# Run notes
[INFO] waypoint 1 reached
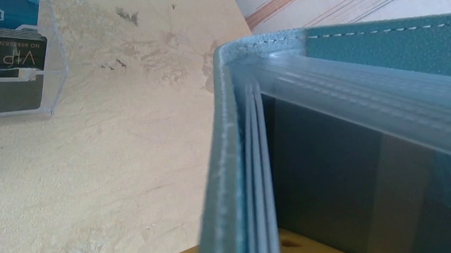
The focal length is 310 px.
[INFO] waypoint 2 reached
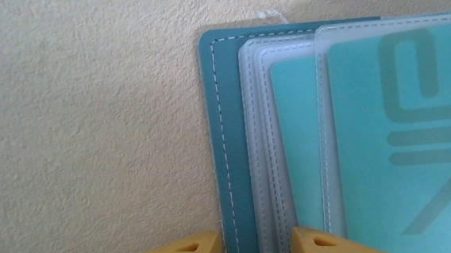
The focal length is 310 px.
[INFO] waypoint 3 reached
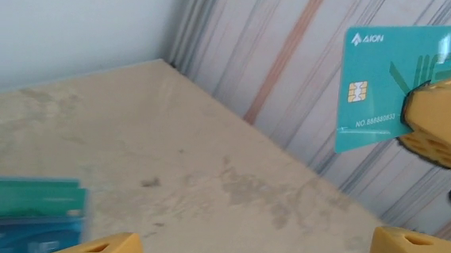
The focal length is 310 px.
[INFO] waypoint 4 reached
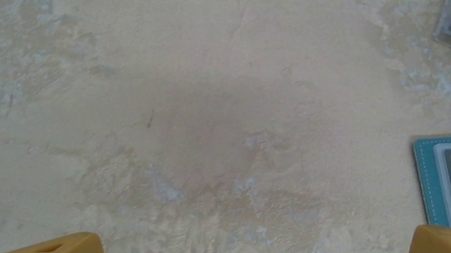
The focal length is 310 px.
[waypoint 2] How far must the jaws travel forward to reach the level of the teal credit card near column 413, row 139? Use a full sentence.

The forward distance from the fingertips along the approach axis to the teal credit card near column 413, row 139 is 19 mm.

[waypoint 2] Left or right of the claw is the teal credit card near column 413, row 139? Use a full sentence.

Horizontally, the teal credit card near column 413, row 139 is offset from the gripper to the right.

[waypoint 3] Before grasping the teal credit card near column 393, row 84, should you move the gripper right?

yes

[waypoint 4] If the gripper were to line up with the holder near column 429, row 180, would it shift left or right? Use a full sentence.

To center on the holder near column 429, row 180, the arm must translate right.

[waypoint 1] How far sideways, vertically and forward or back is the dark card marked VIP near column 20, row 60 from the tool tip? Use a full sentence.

The move that takes the tool tip to the dark card marked VIP near column 20, row 60, in its own frame, is 162 mm to the left, 22 mm up and 141 mm forward.

